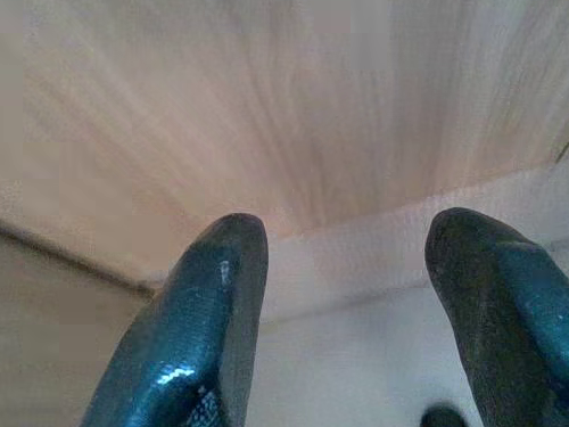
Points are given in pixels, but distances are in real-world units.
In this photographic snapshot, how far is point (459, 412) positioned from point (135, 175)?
55.6 cm

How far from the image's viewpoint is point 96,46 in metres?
0.238

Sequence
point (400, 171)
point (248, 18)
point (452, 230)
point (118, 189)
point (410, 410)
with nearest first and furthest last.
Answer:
1. point (452, 230)
2. point (248, 18)
3. point (118, 189)
4. point (400, 171)
5. point (410, 410)

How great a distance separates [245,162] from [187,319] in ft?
0.985

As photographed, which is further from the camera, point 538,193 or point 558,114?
point 538,193

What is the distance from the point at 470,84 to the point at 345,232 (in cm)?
23.7

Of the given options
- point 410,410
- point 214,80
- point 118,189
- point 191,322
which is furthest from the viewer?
point 410,410

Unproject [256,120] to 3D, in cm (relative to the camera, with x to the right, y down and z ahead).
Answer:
(-1.9, -6.4, 31.2)

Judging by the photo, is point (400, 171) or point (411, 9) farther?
point (400, 171)

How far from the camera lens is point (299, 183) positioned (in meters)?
0.400

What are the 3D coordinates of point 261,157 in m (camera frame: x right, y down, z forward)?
(-0.018, -0.043, 0.354)

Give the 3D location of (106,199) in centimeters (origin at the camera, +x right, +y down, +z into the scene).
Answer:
(-14.3, -1.1, 37.3)

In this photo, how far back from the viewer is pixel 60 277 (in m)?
0.433

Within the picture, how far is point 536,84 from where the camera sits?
33.1 centimetres

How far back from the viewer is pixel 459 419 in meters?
0.628

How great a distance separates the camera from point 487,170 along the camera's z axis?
44.5 cm

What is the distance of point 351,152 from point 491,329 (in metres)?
0.309

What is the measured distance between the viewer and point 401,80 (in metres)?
0.297

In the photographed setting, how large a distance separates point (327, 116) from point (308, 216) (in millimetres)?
161

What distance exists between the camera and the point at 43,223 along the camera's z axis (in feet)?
1.276

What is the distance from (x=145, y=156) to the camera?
328 mm

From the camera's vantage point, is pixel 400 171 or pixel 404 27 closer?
pixel 404 27

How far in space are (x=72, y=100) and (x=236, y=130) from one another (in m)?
0.103
